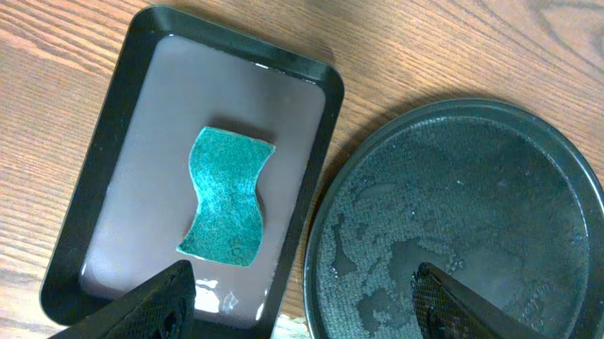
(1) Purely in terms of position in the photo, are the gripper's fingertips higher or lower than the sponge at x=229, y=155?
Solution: lower
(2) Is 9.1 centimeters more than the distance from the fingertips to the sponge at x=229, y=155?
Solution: no
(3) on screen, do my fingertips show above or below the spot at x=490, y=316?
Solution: above
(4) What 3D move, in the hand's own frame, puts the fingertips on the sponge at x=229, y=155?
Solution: left 6.5 centimeters, then down 3.5 centimeters, then forward 17.7 centimeters
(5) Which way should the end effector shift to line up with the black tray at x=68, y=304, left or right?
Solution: left
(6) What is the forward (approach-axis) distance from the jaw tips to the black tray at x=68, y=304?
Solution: approx. 10.8 centimeters
